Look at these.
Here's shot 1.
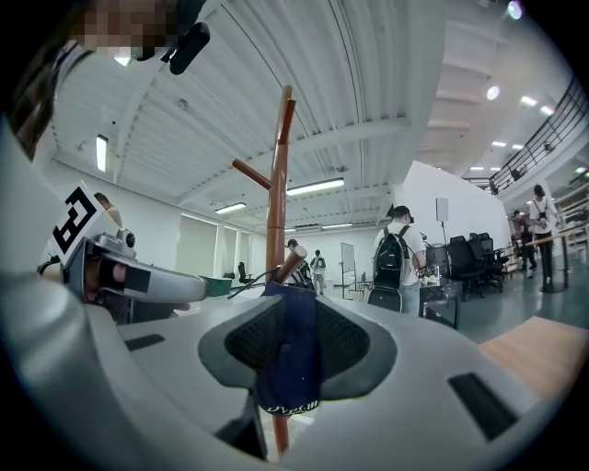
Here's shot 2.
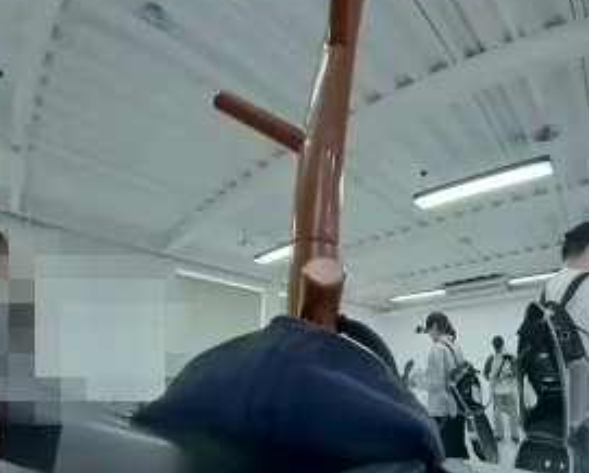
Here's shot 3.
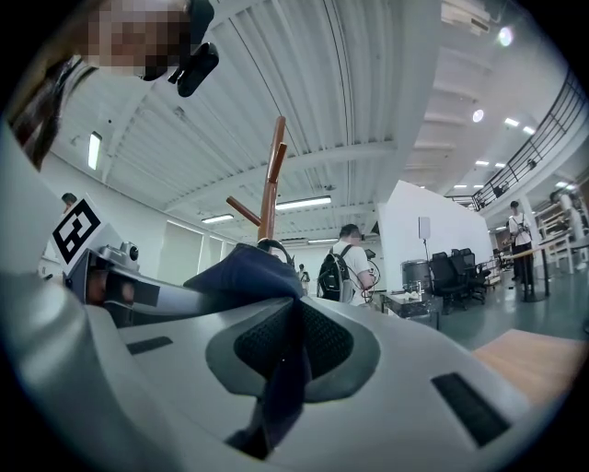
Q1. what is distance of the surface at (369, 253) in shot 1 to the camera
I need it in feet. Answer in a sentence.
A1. In camera coordinates, the surface at (369, 253) in shot 1 has a depth of 17.0 feet.

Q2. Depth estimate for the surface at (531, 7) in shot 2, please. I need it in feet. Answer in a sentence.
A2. From the lens, the surface at (531, 7) in shot 2 is about 4.4 feet away.

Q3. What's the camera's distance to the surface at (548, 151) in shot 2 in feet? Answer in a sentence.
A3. Along the camera's viewing axis, the surface at (548, 151) in shot 2 is 7.4 feet out.

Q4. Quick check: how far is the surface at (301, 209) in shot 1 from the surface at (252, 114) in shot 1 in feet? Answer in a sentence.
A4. distance from the surface at (301, 209) in shot 1 to the surface at (252, 114) in shot 1 is roughly 11.2 feet

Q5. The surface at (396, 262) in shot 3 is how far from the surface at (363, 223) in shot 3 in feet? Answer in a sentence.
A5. Between the surface at (363, 223) in shot 3 and the surface at (396, 262) in shot 3, the distance is 7.3 feet.

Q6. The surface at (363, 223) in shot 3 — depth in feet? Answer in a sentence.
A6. The estimated depth of the surface at (363, 223) in shot 3 from the camera is 15.2 feet.

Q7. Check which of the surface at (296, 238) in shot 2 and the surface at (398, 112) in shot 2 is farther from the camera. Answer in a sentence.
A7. Between the surface at (398, 112) in shot 2 and the surface at (296, 238) in shot 2, the one that lies farther from the camera is the surface at (398, 112) in shot 2.

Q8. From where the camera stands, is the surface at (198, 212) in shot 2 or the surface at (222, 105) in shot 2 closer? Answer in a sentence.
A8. Of the surface at (198, 212) in shot 2 and the surface at (222, 105) in shot 2, nearest the camera position is the surface at (222, 105) in shot 2.

